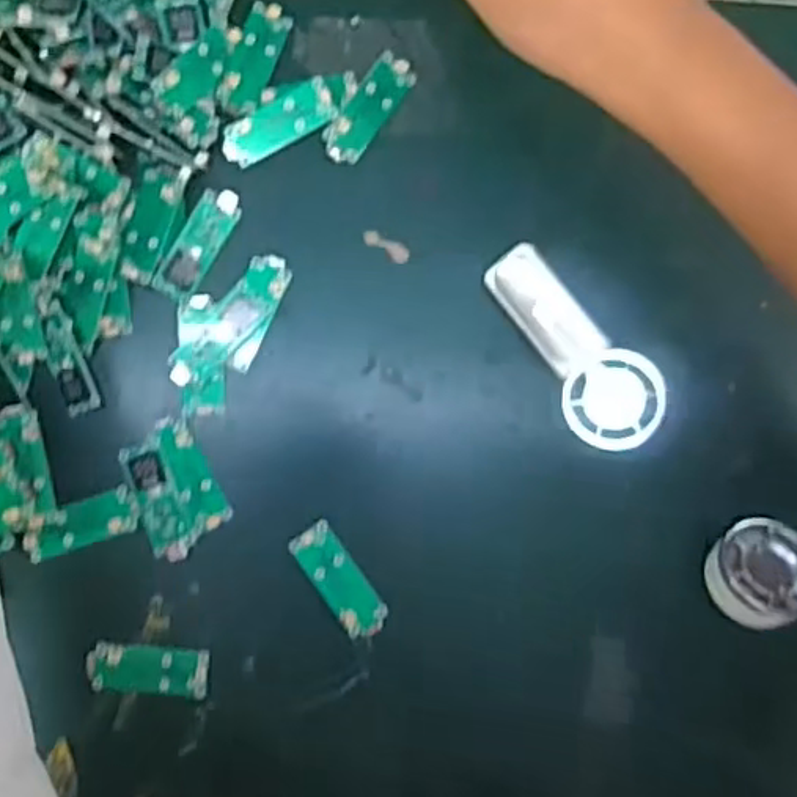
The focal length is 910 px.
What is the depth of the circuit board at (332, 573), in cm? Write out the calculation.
Edge pixels: (304, 530), (377, 634)
Real span: about 5.5 cm
Span in the image = sqrt((377 - 304)^2 + (634 - 530)^2) = 127 px
Distance from the camera = focal length * real span / span in the image = 910 * 5.5 / 127 = 39.4 cm
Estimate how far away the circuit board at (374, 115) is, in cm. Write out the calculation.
Edge pixels: (405, 59), (330, 160)
Real span: about 5.6 cm
Span in the image = sqrt((405 - 330)^2 + (160 - 59)^2) = 126 px
Distance from the camera = focal length * real span / span in the image = 910 * 5.6 / 126 = 40.4 cm
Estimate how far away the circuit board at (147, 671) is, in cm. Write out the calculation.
Edge pixels: (85, 666), (208, 676)
Real span: about 5.3 cm
Span in the image = sqrt((208 - 85)^2 + (676 - 666)^2) = 123 px
Distance from the camera = focal length * real span / span in the image = 910 * 5.3 / 123 = 39.2 cm
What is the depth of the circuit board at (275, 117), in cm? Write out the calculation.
Edge pixels: (223, 155), (344, 93)
Real span: about 6.1 cm
Span in the image = sqrt((344 - 223)^2 + (155 - 93)^2) = 136 px
Distance from the camera = focal length * real span / span in the image = 910 * 6.1 / 136 = 40.8 cm
